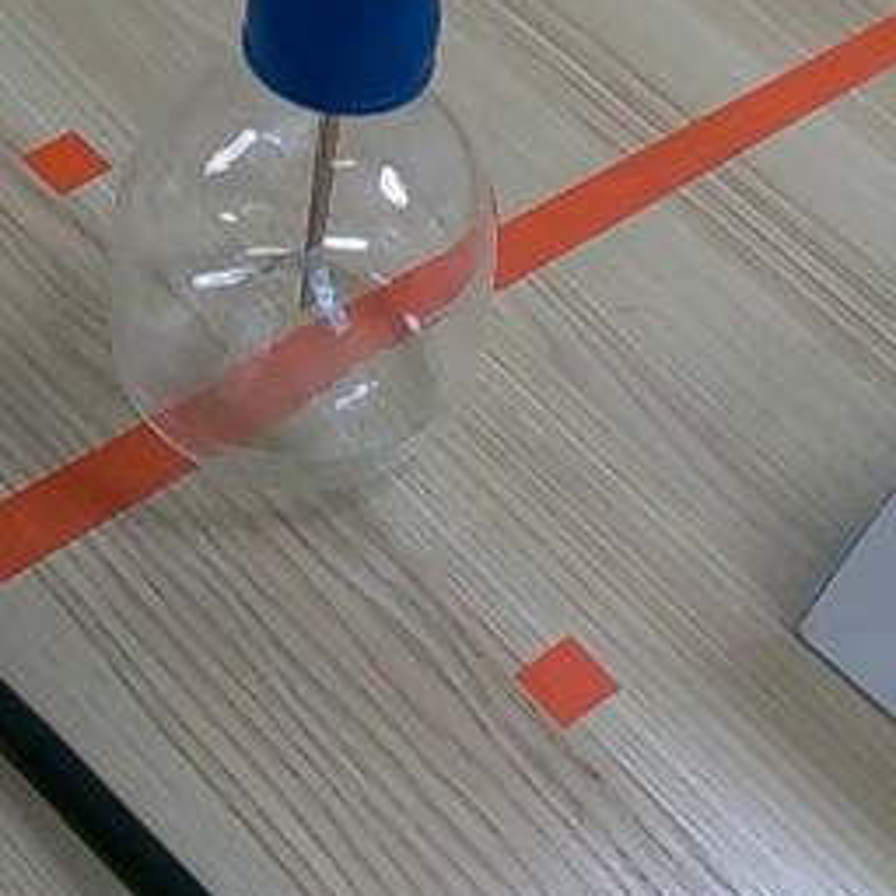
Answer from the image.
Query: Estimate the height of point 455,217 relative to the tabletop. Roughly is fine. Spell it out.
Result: Eighty-four millimetres
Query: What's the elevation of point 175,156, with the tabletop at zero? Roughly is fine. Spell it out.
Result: Eighty-six millimetres
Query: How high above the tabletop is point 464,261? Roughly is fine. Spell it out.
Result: Seventy-three millimetres
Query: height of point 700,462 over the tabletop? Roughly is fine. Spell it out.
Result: Zero millimetres
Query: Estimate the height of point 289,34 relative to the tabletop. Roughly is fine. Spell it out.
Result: One hundred twenty-six millimetres
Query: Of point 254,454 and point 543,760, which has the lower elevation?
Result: Point 543,760
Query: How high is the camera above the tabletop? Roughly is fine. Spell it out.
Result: Three hundred four millimetres
